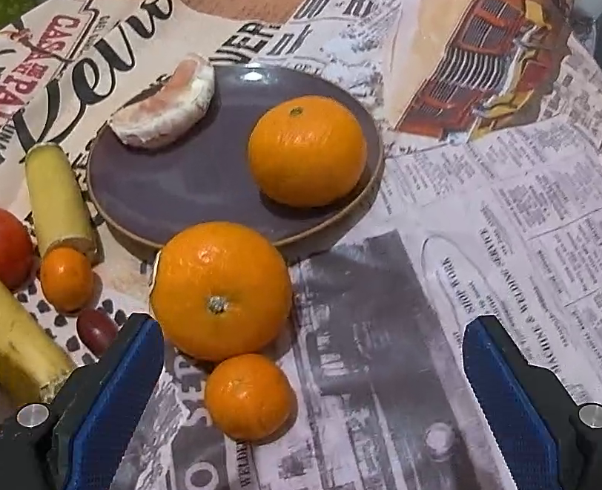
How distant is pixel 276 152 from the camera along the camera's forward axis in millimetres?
237

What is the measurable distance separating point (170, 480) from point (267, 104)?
0.264 meters

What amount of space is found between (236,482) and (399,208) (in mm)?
175

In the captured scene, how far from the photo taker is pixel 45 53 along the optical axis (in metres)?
0.420

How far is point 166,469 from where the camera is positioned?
17.7cm

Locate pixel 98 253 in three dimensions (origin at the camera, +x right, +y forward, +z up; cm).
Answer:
(-12.2, 25.8, -0.7)

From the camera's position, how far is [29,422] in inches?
2.79

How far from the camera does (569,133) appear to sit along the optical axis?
0.293 m

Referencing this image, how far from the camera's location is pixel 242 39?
16.55 inches

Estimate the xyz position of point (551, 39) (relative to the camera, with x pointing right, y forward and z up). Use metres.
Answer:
(0.261, 0.389, 0.207)

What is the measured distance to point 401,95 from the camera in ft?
1.118

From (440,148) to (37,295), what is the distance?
0.273 metres

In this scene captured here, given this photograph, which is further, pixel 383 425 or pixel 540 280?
pixel 540 280

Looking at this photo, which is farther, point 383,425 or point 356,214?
point 356,214

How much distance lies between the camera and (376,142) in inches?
11.38

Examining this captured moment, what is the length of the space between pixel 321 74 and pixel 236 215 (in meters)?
0.177

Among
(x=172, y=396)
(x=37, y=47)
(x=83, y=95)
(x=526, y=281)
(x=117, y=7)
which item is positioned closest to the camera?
(x=172, y=396)
